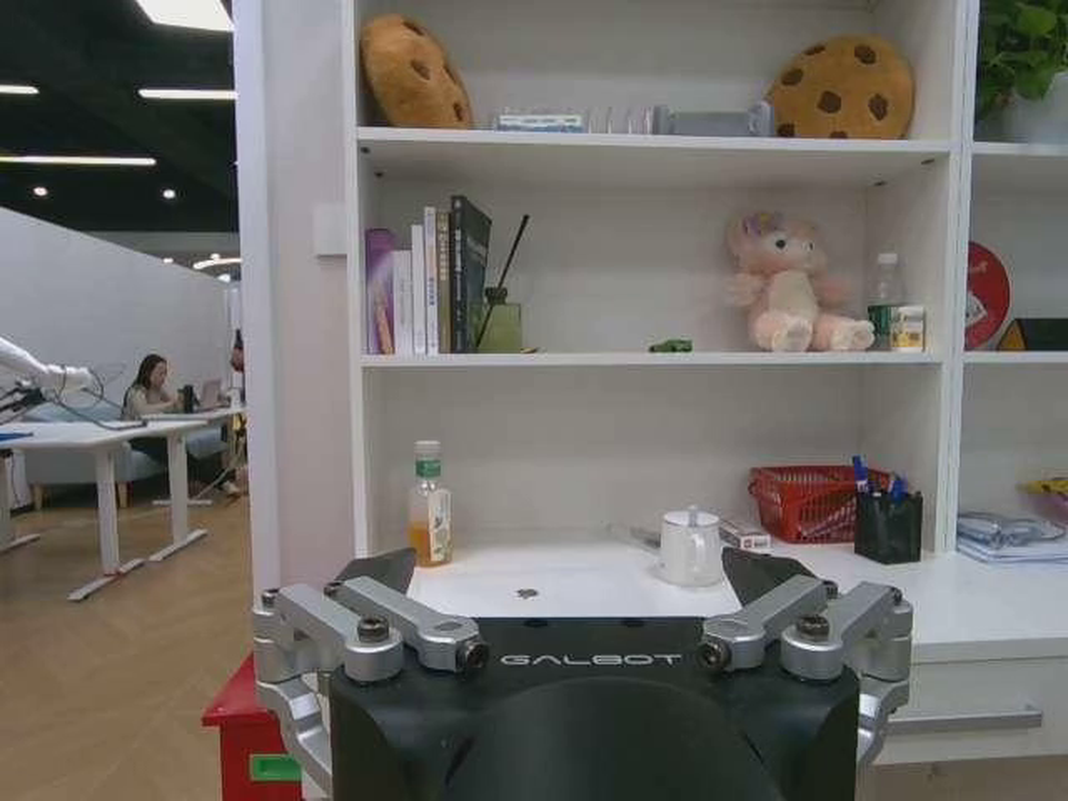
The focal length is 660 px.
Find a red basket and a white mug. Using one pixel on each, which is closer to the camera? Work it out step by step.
Red basket: at (806, 501), depth ≈ 117.3 cm
White mug: at (691, 546), depth ≈ 96.3 cm
Compare the depths: 96.3 < 117.3
Closer: white mug
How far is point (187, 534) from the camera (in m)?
3.855
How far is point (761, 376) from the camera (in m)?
1.319
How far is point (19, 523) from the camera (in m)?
4.349
